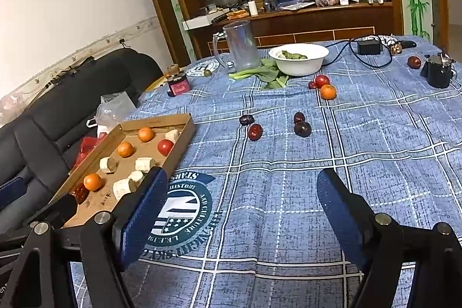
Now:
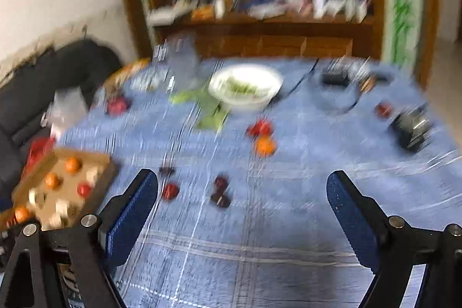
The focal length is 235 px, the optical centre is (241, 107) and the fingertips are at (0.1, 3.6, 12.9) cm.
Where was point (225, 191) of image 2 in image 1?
[304, 124]
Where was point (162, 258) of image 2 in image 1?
[262, 180]
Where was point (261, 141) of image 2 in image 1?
[325, 86]
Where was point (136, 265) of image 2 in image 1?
[235, 192]
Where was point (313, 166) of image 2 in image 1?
[370, 99]
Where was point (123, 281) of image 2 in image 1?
[222, 210]
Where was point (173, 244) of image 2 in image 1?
[269, 168]
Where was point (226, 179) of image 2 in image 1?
[303, 115]
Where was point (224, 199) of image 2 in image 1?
[307, 126]
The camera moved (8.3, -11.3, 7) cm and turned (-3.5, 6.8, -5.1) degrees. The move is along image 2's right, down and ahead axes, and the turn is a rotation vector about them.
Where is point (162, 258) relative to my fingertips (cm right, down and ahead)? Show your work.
Same point in image 1: (262, 180)
Lens distortion: too large to triangulate
Depth by eye ≈ 24.2 cm
Right of the camera ≈ -10.0 cm
Down from the camera ≈ 19.4 cm
Offset = (right, down, depth) - fingertips = (-10.0, 19.4, 24.2) - (0.1, 3.6, 12.9) = (-10.1, 15.8, 11.3) cm
Would the fingertips close on that exact spot? no
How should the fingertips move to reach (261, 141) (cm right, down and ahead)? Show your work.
Same point in image 1: (325, 86)
Lens distortion: small
Corrected for the turn = (325, 86) rotated by (3.5, -6.8, 5.1) degrees = (297, 79)
Parallax in y = 79 - 141 = -62 px
Pixels from centre = 79 - 107 = -28 px
Depth = (focal length × move down - pixels from centre × move ahead) / parallax = (235 × (-11.3) - (-28) × 7) / (-62) = (-2655.5 - (-196)) / (-62) = -2459.5 / (-62) = 39.7 cm
Right of the camera ≈ 3.5 cm
Down from the camera ≈ 5.9 cm
Offset = (right, down, depth) - fingertips = (3.5, 5.9, 39.7) - (0.1, 3.6, 12.9) = (3.4, 2.3, 26.8) cm
Would the fingertips close on that exact spot? no
